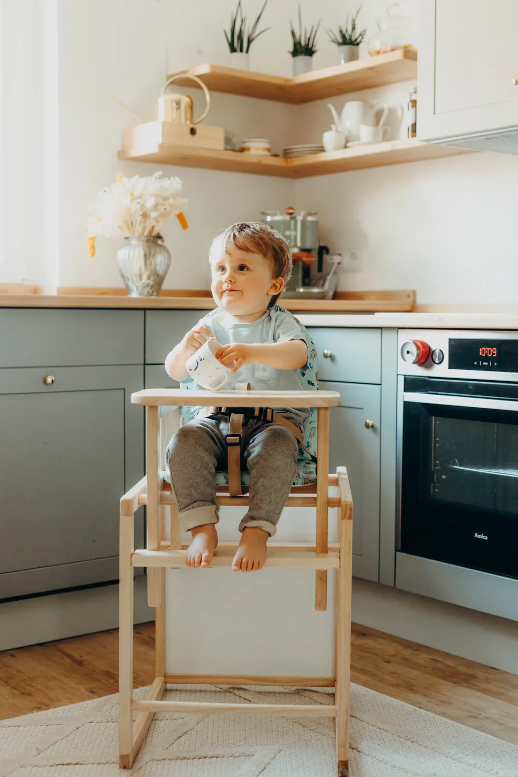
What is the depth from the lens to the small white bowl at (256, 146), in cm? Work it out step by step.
Edges: (241, 145), (271, 147)
Actual size parallel to the image plane ≈ 10.7 cm
Size in the image = √((271 - 241)² + (147 - 145)²) = 30 px
Focal length ≈ 870 px
Distance = focal length × actual size / size in the image = 870 × 10.7 / 30 = 310.3 cm
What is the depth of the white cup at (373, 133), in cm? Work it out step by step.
Edges: (359, 133), (384, 133)
Actual size parallel to the image plane ≈ 8.9 cm
Size in the image = 384 - 359 = 25 px
Distance = focal length × actual size / size in the image = 870 × 8.9 / 25 = 309.7 cm
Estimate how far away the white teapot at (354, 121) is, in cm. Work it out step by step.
Edges: (328, 107), (388, 107)
Actual size parallel to the image plane ≈ 21.3 cm
Size in the image = 388 - 328 = 60 px
Distance = focal length × actual size / size in the image = 870 × 21.3 / 60 = 308.9 cm
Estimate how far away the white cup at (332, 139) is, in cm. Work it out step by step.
Edges: (332, 127), (332, 151)
Actual size parallel to the image plane ≈ 8.7 cm
Size in the image = 151 - 127 = 24 px
Distance = focal length × actual size / size in the image = 870 × 8.7 / 24 = 315.4 cm
